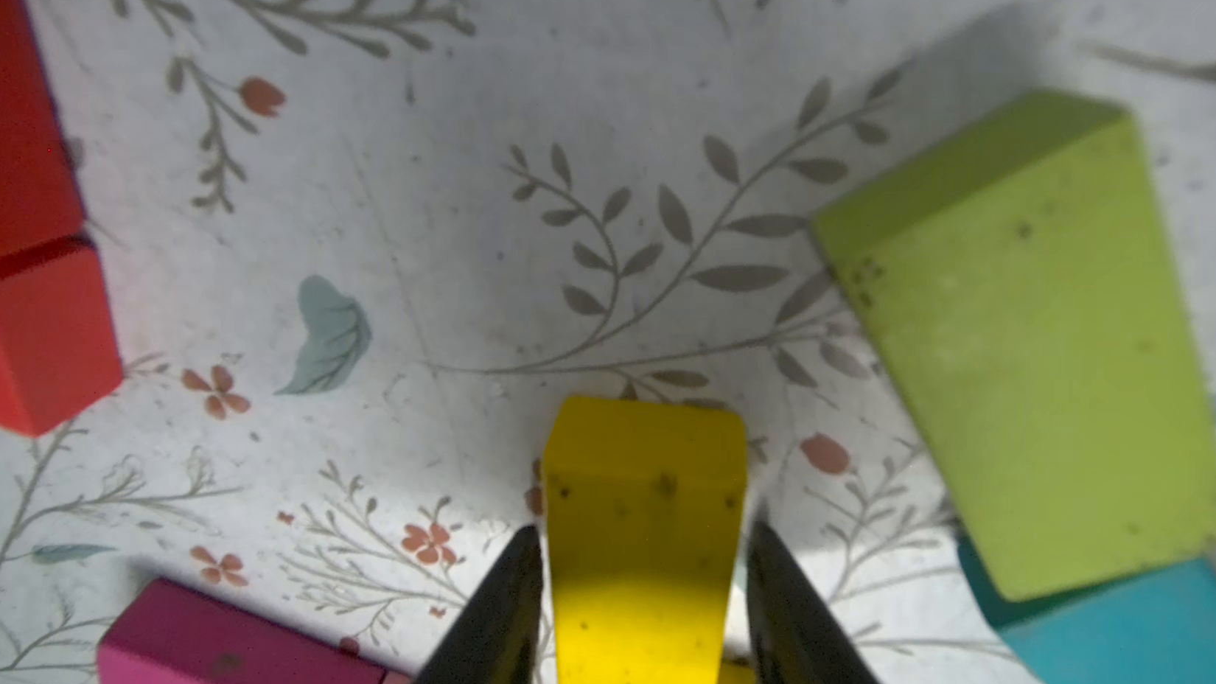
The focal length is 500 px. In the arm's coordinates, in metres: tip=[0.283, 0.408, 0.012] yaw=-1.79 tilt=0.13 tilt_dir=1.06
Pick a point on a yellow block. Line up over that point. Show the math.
Yellow block: pixel (641, 549)
Going straight down, the gripper lands at: (652, 552)
Offset right in the picture ≈ 0.000 m
Offset up in the picture ≈ 0.017 m
Picture right, in the arm's axes = (cos(yaw), sin(yaw)) = (cos(-1.79), sin(-1.79)) = (-0.217, -0.976)
Picture up, in the arm's axes = (-sin(yaw), cos(yaw)) = (0.976, -0.217)
Move = offset right × picture right + offset up × picture up = 0.000 × (-0.217, -0.976) + 0.017 × (0.976, -0.217) = (0.017, -0.004) m
Goal = tip + move = (0.283, 0.408) + (0.017, -0.004) = (0.300, 0.404) m
Length of the move = √(0.017² + (-0.004)²) = 0.017 m
Lined up before the move (within 0.02 m)? 0.017 < 0.02, so yes
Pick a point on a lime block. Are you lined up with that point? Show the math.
Lime block: pixel (1029, 343)
Going straight down, the gripper lands at: (652, 552)
Offset right in the picture ≈ 0.044 m
Offset up in the picture ≈ 0.056 m
Picture right, in the arm's axes = (cos(yaw), sin(yaw)) = (cos(-1.79), sin(-1.79)) = (-0.217, -0.976)
Picture up, in the arm's axes = (-sin(yaw), cos(yaw)) = (0.976, -0.217)
Move = offset right × picture right + offset up × picture up = 0.044 × (-0.217, -0.976) + 0.056 × (0.976, -0.217) = (0.045, -0.055) m
Goal = tip + move = (0.283, 0.408) + (0.045, -0.055) = (0.328, 0.353) m
Length of the move = √(0.045² + (-0.055)²) = 0.071 m
Lined up (within 0.02 m)? 0.071 ≥ 0.02, so no
